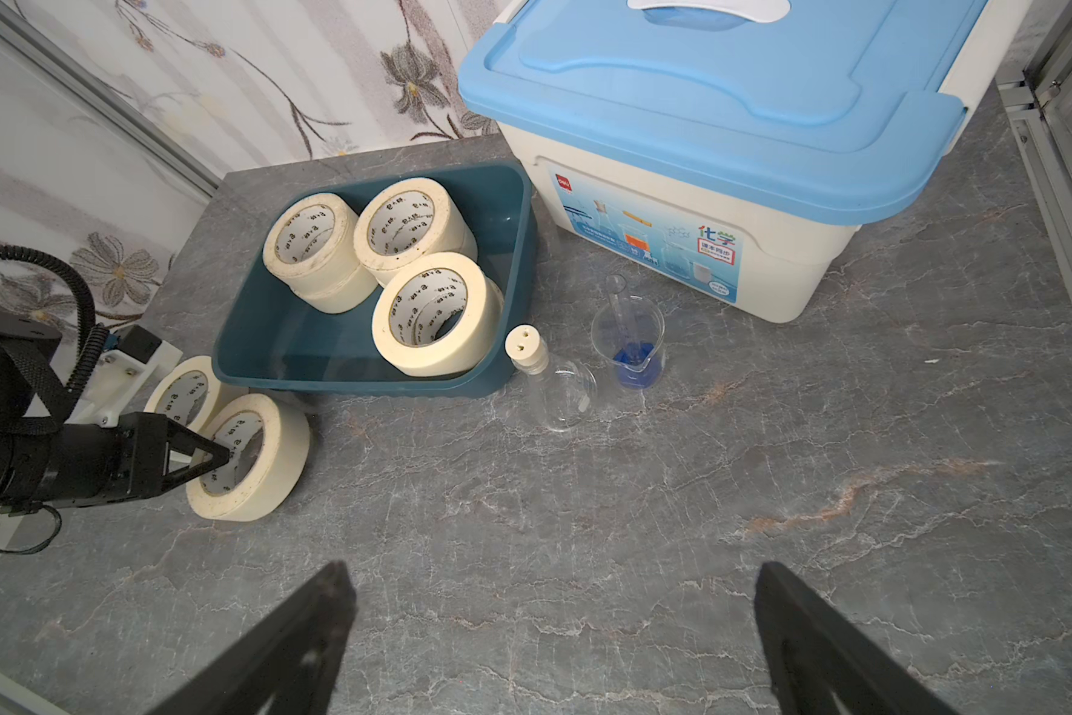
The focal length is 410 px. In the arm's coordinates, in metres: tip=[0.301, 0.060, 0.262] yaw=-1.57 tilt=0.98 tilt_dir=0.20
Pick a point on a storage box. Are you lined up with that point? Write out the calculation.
Storage box: pixel (712, 140)
Spot straight below the gripper: (649, 586)
Error right in the picture ≈ 0.073 m
Error up in the picture ≈ 0.209 m
Picture right, in the arm's axes = (cos(yaw), sin(yaw)) = (cos(-1.57), sin(-1.57)) = (0.001, -1.000)
Picture up, in the arm's axes = (-sin(yaw), cos(yaw)) = (1.000, 0.001)
Move = error right × picture right + error up × picture up = 0.073 × (0.001, -1.000) + 0.209 × (1.000, 0.001) = (0.209, -0.073) m
New position = tip + move = (0.301, 0.060) + (0.209, -0.073) = (0.510, -0.013) m
Length of the move = √(0.209² + (-0.073)²) = 0.221 m
Lined up (within 0.02 m)? 0.221 ≥ 0.02, so no
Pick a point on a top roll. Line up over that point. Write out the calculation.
Top roll: pixel (409, 225)
Spot straight below the gripper: (649, 586)
Error right in the picture ≈ -0.229 m
Error up in the picture ≈ 0.340 m
Picture right, in the arm's axes = (cos(yaw), sin(yaw)) = (cos(-1.57), sin(-1.57)) = (0.001, -1.000)
Picture up, in the arm's axes = (-sin(yaw), cos(yaw)) = (1.000, 0.001)
Move = error right × picture right + error up × picture up = -0.229 × (0.001, -1.000) + 0.340 × (1.000, 0.001) = (0.340, 0.229) m
New position = tip + move = (0.301, 0.060) + (0.340, 0.229) = (0.641, 0.289) m
Length of the move = √(0.340² + 0.229²) = 0.410 m
Lined up before the move (within 0.02 m)? 0.410 ≥ 0.02, so no
